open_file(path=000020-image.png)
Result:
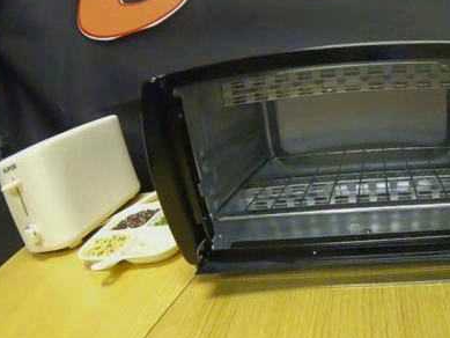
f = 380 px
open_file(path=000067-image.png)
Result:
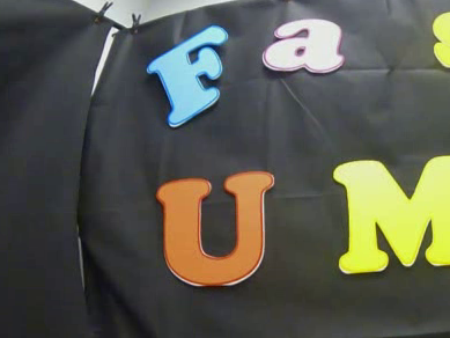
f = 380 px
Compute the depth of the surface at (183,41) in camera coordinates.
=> 112.5 centimeters
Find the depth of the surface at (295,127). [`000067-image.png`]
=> 91.3 centimeters
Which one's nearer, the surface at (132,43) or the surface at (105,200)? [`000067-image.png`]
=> the surface at (105,200)
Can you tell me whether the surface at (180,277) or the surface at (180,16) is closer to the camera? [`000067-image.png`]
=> the surface at (180,277)
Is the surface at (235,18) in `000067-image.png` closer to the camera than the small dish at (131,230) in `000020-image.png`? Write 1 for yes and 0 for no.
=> 0
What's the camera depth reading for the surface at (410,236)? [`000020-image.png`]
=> 23.9 centimeters
